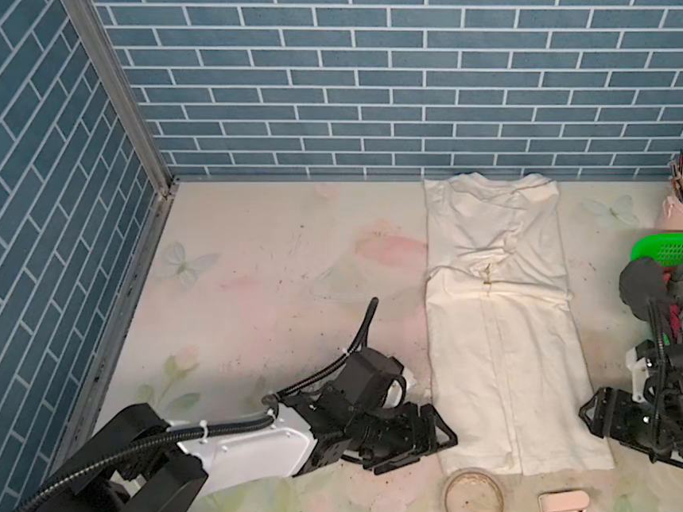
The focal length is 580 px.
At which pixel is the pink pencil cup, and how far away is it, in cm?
(675, 215), 106.2 cm
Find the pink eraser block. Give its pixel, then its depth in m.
(573, 503), 0.807 m
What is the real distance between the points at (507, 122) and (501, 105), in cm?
4.0
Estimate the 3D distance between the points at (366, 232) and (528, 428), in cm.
47.6
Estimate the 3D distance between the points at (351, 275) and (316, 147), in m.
0.294
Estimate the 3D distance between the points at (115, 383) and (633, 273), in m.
0.861
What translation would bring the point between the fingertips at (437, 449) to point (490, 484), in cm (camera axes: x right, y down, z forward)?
7.5, 4.4, -1.5
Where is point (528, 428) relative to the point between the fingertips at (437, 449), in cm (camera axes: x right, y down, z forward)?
14.0, -1.5, 4.8
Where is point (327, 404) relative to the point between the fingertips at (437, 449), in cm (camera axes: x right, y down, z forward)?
-13.6, -10.8, -14.3
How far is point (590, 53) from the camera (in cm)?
104.8
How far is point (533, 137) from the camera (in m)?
1.188
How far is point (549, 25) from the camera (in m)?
1.008
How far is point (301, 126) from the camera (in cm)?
116.8
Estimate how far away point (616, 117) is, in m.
1.154
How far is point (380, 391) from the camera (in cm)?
71.8
